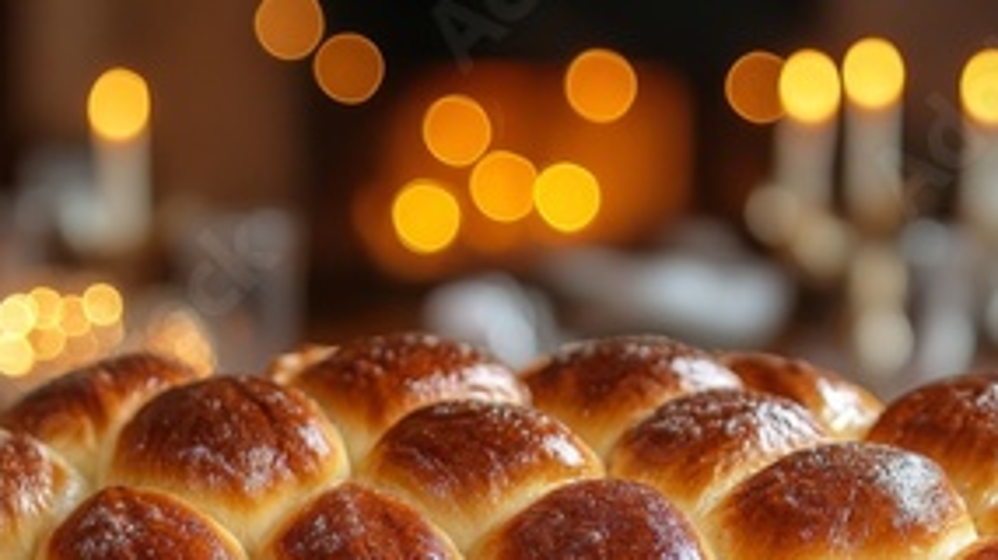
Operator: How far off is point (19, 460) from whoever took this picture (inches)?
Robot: 37.2 inches
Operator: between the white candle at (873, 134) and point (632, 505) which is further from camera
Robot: The white candle at (873, 134)
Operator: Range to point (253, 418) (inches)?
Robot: 37.0 inches
